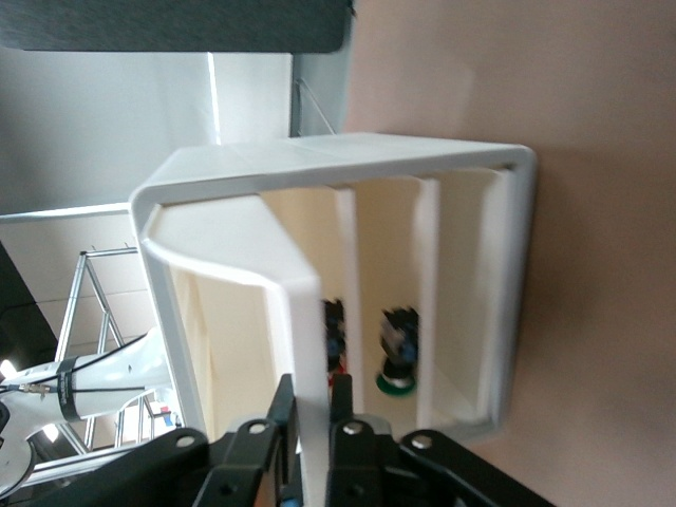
[request] What's the distance between the spot at <551, 152> and the white wall near <308, 350>?
a. 10.5 inches
b. 21.0 inches
c. 5.2 inches
[reply] a.
[request] What's the distance between the spot at <383, 481> and the spot at <446, 42>?
a. 8.5 inches
b. 4.3 inches
c. 16.9 inches
d. 2.1 inches
[reply] c.
[request] What's the distance between the spot at <66, 397> and the spot at <494, 276>?
a. 15.7 inches
b. 29.2 inches
[reply] b.
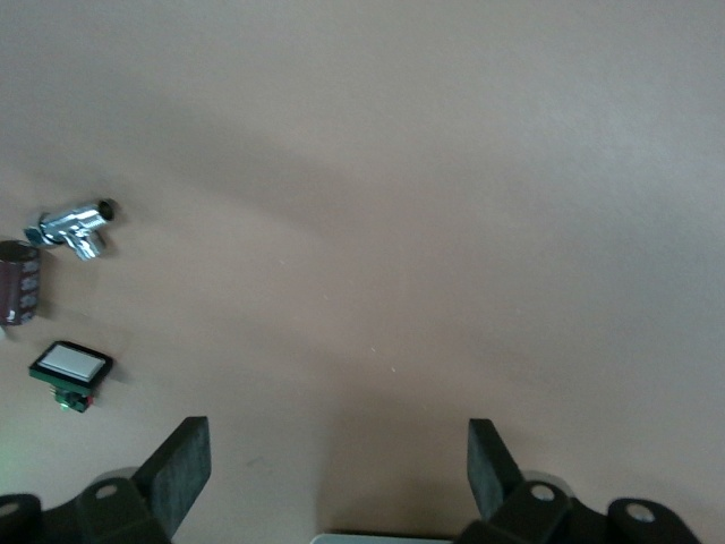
[request] What's the distance between the spot at <571, 232> and the silver fitting near <74, 227>?
a. 13.5 inches
b. 22.7 inches
[reply] a.
[request] What's the distance between the dark cylinder near <17, 285> and the spot at <348, 388>?
a. 1.1 inches
b. 5.0 inches
c. 10.4 inches
d. 2.4 inches
[reply] c.
[request] What's the distance between the spot at <389, 43> and the spot at <506, 192>?
a. 3.3 inches
b. 6.6 inches
c. 4.7 inches
[reply] c.
